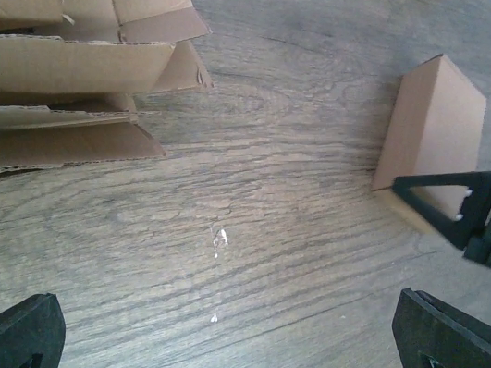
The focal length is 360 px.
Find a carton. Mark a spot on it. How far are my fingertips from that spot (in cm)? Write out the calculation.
Where the fingertips would meet: at (228, 313), depth ≈ 9.5 cm
Carton: at (433, 137), depth ≈ 37.8 cm
Forward = object depth - fingertip depth = 37.8 - 9.5 = 28.3 cm
Right of the fingertips ≈ 21.6 cm
Down from the fingertips ≈ -8.1 cm
Total distance = √(forward² + right² + down²) = √(28.3² + 21.6² + (-8.1)²) = 36.5 cm
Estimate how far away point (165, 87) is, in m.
0.26
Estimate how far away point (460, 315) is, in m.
0.07
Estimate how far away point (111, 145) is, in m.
0.22
